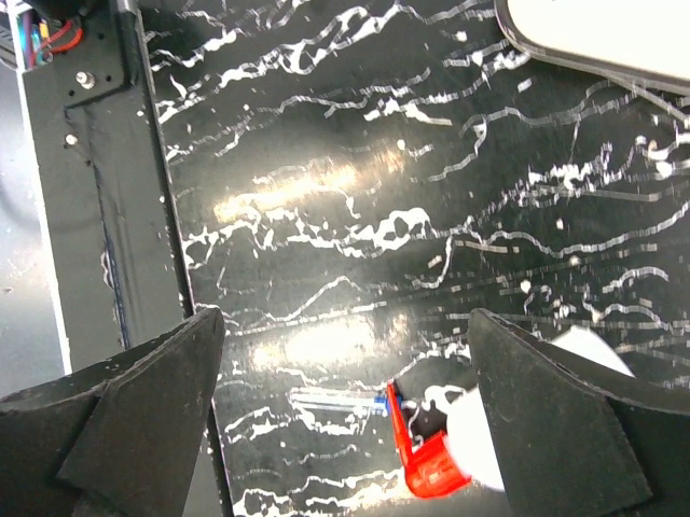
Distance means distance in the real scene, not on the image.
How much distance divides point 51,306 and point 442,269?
346 millimetres

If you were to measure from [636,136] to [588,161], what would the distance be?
0.034 m

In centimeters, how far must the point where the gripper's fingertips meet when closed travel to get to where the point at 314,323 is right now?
18.1

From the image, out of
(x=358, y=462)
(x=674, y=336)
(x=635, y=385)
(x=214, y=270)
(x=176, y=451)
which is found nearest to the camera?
(x=635, y=385)

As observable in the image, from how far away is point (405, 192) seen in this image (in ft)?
1.031

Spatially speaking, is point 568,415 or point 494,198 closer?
point 568,415

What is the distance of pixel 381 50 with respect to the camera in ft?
1.056

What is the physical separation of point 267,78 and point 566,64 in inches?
8.73

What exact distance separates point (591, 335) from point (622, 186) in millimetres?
107

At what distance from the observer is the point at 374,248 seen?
1.043 ft

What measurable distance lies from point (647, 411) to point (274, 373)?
0.297 metres

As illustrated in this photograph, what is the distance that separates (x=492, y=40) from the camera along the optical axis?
30.4 cm

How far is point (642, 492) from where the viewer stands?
64mm

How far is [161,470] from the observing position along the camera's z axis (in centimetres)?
9.9

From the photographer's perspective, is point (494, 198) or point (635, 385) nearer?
point (635, 385)

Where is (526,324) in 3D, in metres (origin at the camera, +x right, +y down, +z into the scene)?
(0.123, 0.043, 0.293)

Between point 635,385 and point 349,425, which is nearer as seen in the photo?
point 635,385

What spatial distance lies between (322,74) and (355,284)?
167 millimetres

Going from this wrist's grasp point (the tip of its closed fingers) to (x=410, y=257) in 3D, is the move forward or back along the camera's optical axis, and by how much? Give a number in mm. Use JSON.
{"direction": "forward", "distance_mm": 163}

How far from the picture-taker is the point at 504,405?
114mm

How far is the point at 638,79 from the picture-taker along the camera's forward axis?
27.1 centimetres

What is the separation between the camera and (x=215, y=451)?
34.1 centimetres

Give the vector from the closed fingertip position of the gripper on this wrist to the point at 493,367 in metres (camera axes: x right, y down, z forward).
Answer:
(0.044, 0.011, -0.027)

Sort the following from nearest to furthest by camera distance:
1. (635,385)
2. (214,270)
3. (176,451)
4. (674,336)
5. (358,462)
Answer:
(635,385) → (176,451) → (674,336) → (358,462) → (214,270)

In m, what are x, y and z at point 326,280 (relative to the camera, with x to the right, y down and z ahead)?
(-0.018, 0.013, 0.325)

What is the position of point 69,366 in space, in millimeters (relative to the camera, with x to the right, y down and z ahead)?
(-249, 92, 371)

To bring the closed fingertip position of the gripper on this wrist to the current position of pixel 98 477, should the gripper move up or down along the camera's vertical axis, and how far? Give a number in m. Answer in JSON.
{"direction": "down", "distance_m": 0.019}
